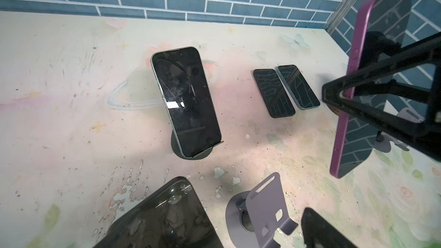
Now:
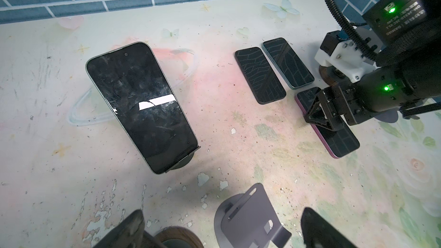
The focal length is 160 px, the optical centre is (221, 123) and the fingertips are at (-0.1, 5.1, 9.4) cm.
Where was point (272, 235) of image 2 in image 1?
[281, 223]
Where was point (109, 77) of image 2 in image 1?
[165, 69]
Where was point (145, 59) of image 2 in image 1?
[193, 61]
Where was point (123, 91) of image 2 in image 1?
[174, 82]
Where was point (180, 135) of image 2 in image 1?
[208, 129]
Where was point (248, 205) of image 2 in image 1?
[264, 192]
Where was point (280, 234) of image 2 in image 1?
[288, 224]
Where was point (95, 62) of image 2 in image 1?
[159, 56]
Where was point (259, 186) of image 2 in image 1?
[276, 175]
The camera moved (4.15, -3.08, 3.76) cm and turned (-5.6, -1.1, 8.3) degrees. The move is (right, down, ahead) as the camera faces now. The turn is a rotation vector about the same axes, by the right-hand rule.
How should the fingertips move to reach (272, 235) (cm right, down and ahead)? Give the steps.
In image 1: (281, 223)
Lens distortion: small
Without the rotation = (281, 223) rotated by (5.6, 1.1, -8.3) degrees = (294, 194)
Parallax in y = 194 - 235 = -41 px
Pixels from centre = 194 - 123 = 71 px
Depth = (focal length * move down - pixels from centre * move ahead) / parallax = (160 * (-3.08) - 71 * 3.76) / (-41) = (-492.8 - 266.96) / (-41) = -759.76 / (-41) = 18.5 cm
Right of the camera ~ 5.9 cm
Down from the camera ~ 12.1 cm
Offset = (right, down, depth) - fingertips = (5.9, 12.1, 18.5) - (-0.1, 5.1, 9.4) = (6.0, 7.0, 9.1) cm
Would closing now pinch that exact spot? no
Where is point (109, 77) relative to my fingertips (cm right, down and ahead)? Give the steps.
In image 1: (165, 69)
Lens distortion: small
Without the rotation = (165, 69) rotated by (5.6, 1.1, -8.3) degrees = (158, 60)
Parallax in x = 158 - 109 = 49 px
Pixels from centre = 158 - 221 = -63 px
Depth = (focal length * move right - pixels from centre * move ahead) / parallax = (160 * 4.15 - (-63) * 3.76) / 49 = (664 - (-236.88)) / 49 = 900.88 / 49 = 18.4 cm
Right of the camera ~ -12.9 cm
Down from the camera ~ -5.0 cm
Offset = (right, down, depth) - fingertips = (-12.9, -5.0, 18.4) - (-0.1, 5.1, 9.4) = (-12.8, -10.1, 9.0) cm
Would closing now pinch that exact spot? no
